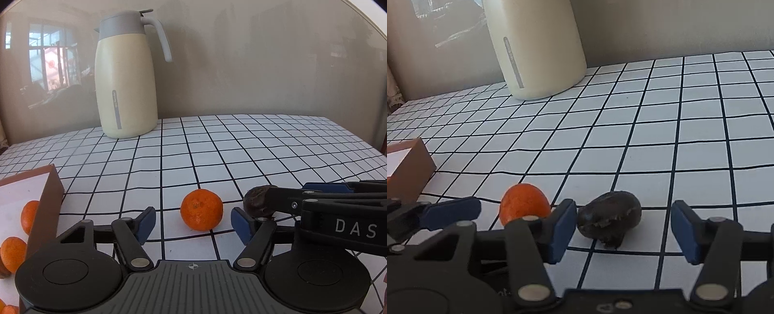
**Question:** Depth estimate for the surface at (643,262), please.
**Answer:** About 176 millimetres

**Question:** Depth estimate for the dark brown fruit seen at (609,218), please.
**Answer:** About 177 millimetres

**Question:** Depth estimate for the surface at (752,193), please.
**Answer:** About 189 millimetres

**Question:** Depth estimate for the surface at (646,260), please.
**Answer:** About 177 millimetres

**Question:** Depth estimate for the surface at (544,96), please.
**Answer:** About 440 millimetres

